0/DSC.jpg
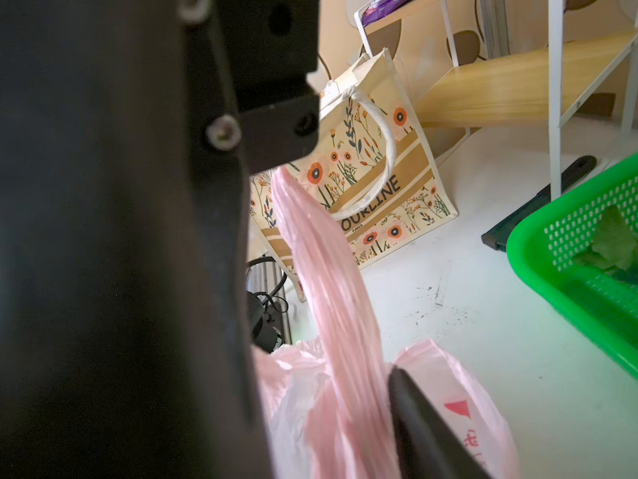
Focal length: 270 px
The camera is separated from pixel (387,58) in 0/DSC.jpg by 39.6 cm.
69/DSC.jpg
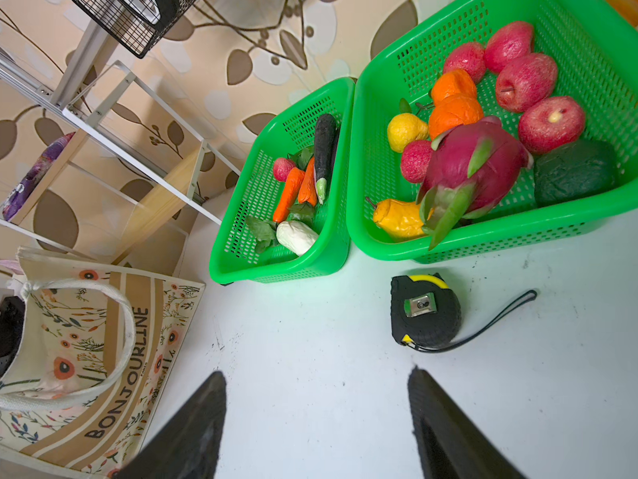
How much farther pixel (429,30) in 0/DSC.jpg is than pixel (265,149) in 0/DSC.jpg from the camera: 52.2 cm.
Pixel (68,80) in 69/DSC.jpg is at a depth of 59.9 cm.
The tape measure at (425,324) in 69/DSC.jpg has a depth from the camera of 27.1 cm.
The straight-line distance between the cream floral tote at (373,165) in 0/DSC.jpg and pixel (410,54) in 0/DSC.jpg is 36.0 cm.
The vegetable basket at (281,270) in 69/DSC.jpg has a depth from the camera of 34.6 cm.
